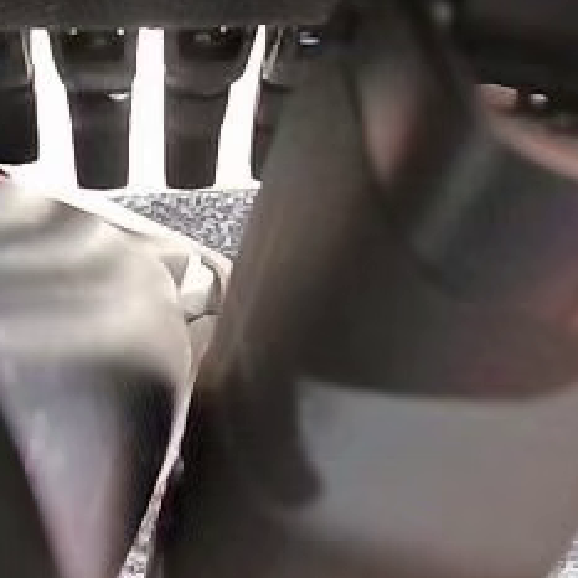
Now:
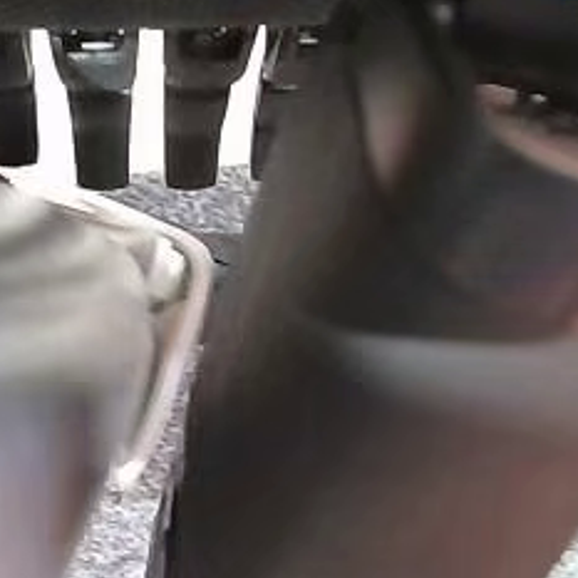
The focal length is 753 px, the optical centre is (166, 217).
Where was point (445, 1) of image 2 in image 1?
on the gripper
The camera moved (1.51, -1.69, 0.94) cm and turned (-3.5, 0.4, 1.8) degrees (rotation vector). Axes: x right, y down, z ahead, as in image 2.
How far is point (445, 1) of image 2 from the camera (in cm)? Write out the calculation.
Match in image 1: it moves with the camera, so can't triangulate
Depth by eye ≈ 6.1 cm
